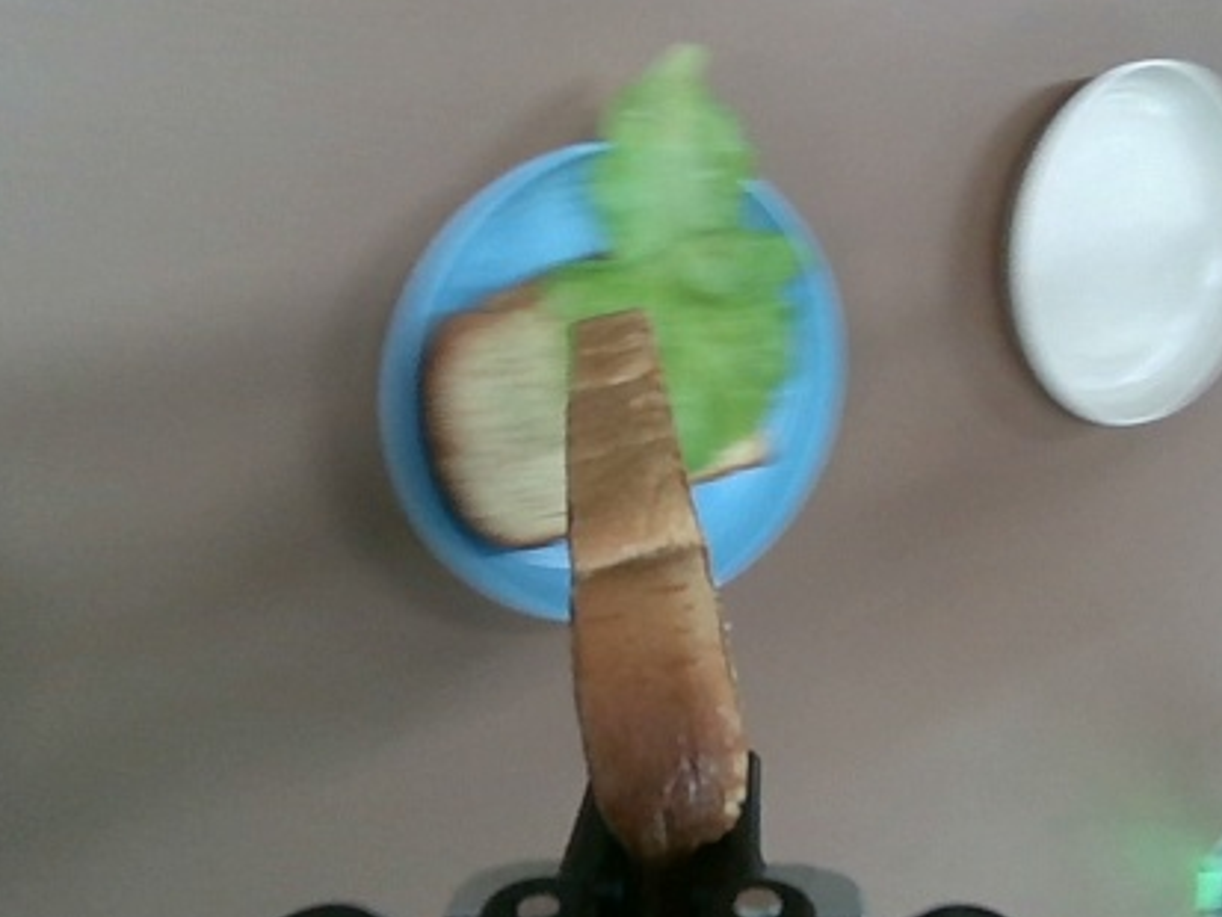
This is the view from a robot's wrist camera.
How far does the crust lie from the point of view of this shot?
~13.5 cm
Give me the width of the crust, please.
~1.7 cm
